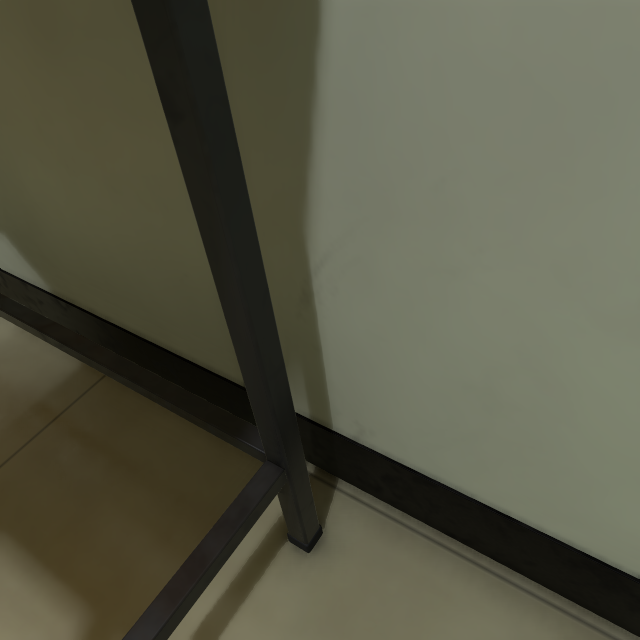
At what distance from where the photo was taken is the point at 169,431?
2.368 feet

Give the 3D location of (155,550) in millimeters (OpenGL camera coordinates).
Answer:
(-176, -247, -608)

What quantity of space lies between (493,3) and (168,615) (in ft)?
1.393

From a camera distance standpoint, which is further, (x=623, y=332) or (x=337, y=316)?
(x=337, y=316)

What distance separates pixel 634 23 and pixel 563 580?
0.466m

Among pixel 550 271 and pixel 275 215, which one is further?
pixel 275 215

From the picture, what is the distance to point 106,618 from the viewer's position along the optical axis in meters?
0.561

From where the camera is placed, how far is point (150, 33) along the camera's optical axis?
252 millimetres

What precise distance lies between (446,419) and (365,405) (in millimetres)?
85

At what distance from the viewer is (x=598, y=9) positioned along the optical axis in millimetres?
233

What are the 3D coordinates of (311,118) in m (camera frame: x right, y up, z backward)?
(-0.005, 0.125, -0.352)

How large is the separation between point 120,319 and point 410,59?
1.803ft

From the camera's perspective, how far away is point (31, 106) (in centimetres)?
52.8

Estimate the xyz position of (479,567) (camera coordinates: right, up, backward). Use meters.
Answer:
(0.158, -0.245, -0.561)

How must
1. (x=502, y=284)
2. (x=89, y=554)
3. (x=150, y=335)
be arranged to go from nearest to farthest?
1. (x=502, y=284)
2. (x=89, y=554)
3. (x=150, y=335)

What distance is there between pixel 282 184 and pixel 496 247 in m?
0.157

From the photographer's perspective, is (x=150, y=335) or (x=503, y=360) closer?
(x=503, y=360)

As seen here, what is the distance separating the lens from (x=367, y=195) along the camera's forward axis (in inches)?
14.37

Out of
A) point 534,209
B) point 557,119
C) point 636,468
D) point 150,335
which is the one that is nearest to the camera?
point 557,119

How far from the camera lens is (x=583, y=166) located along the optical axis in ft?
0.906

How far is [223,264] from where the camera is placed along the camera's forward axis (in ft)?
1.104

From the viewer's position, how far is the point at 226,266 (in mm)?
336

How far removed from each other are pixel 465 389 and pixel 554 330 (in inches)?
3.95
